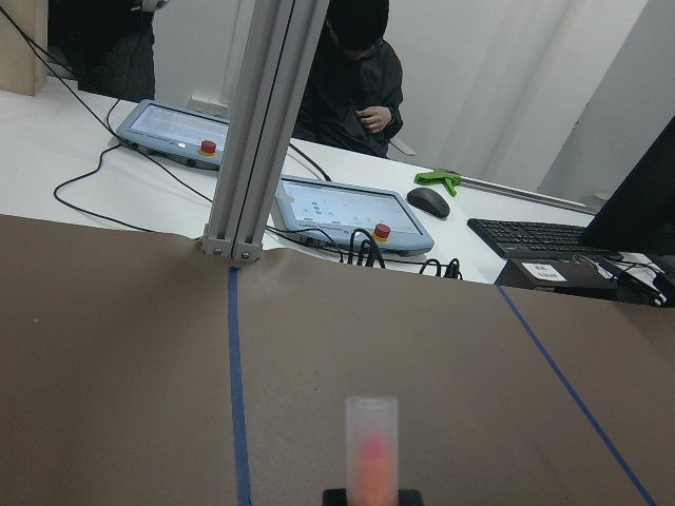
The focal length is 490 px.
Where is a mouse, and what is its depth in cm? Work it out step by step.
Pixel: (425, 199)
Opposite edges: (411, 192), (450, 210)
Apparent span = sqrt((450 - 411)**2 + (210 - 192)**2) = 43 px
True span ~ 10.2 cm
Depth = focal length * true span / apparent span = 490 * 10.2 / 43 = 116.2 cm
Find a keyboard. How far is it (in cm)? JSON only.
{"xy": [514, 239], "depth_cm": 113.1}
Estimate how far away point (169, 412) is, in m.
0.391
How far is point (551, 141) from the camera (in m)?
2.206
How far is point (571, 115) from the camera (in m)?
2.120
